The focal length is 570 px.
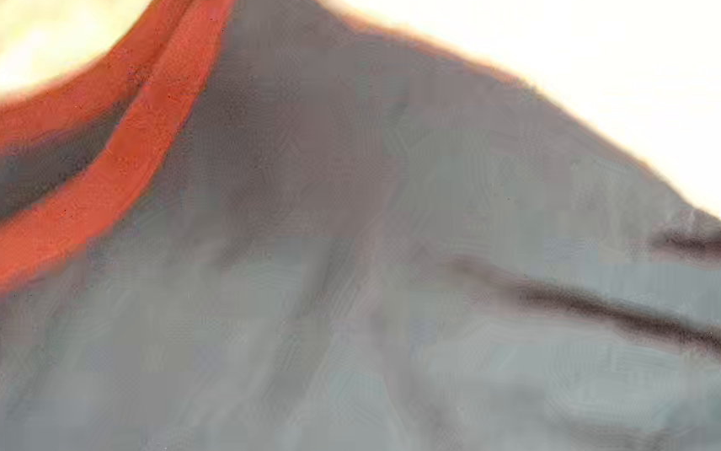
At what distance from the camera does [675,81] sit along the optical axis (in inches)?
11.86

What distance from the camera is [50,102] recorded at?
0.186 metres

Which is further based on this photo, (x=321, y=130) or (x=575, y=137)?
(x=575, y=137)

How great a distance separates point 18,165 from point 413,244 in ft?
0.490

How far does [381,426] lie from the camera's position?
0.223m

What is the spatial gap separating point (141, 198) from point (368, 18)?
0.114m

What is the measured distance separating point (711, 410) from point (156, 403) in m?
0.261

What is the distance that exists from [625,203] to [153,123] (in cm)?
21.5

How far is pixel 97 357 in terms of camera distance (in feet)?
0.604

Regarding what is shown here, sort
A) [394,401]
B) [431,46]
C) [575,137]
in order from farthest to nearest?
1. [575,137]
2. [431,46]
3. [394,401]

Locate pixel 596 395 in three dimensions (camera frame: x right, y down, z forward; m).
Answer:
(0.104, 0.072, 0.266)

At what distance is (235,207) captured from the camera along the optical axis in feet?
0.683

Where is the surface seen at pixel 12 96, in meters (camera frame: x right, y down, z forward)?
(-0.118, -0.041, 0.181)

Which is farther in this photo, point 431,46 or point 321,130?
point 431,46

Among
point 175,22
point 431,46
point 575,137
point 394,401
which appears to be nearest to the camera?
point 175,22

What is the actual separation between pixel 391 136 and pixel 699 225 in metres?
0.168

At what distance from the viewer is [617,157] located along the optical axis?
0.282 metres

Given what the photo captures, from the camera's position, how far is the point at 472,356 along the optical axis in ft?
0.794

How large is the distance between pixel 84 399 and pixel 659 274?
25.8 cm

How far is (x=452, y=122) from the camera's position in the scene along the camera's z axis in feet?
0.816

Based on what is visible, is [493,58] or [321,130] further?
[493,58]

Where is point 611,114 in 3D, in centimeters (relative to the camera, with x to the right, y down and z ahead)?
(11.5, -4.8, 28.3)

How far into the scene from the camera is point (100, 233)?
188mm
